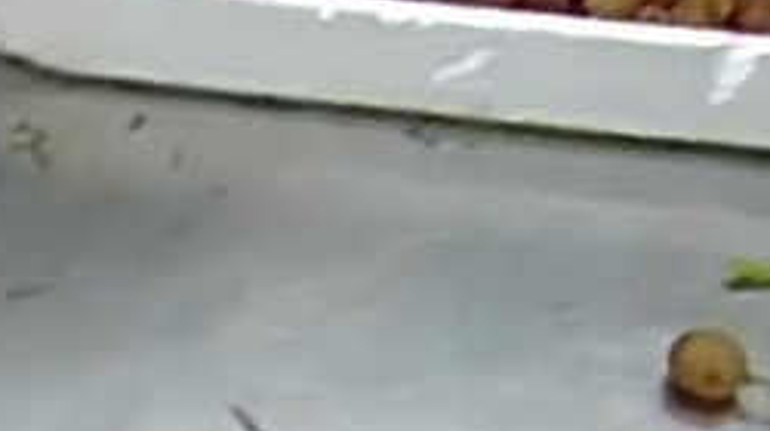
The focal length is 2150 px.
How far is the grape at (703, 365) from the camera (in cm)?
75.1
